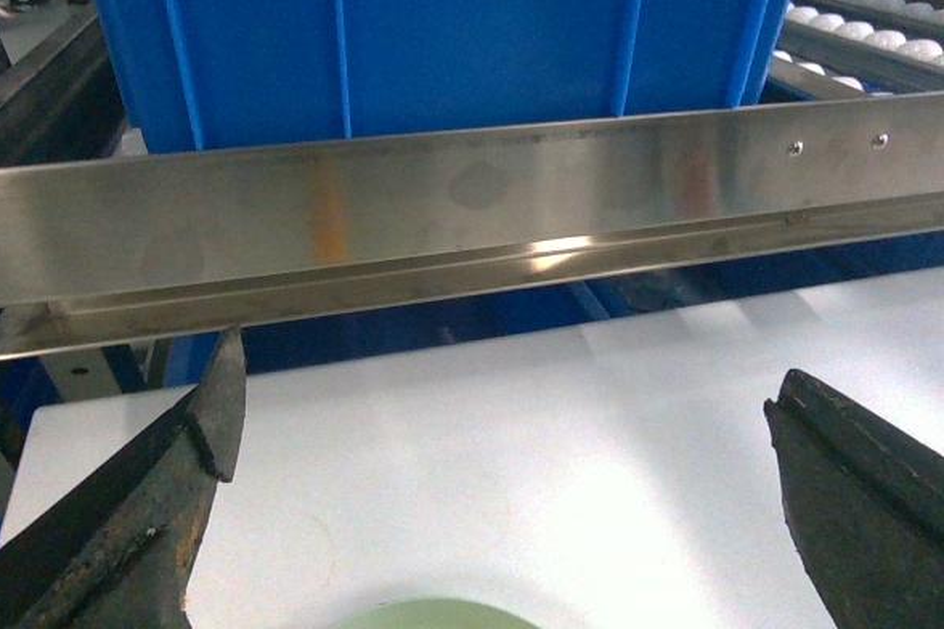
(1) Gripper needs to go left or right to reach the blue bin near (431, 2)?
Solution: Left, no doubt.
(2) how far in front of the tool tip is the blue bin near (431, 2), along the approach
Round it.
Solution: Something like 22 cm.
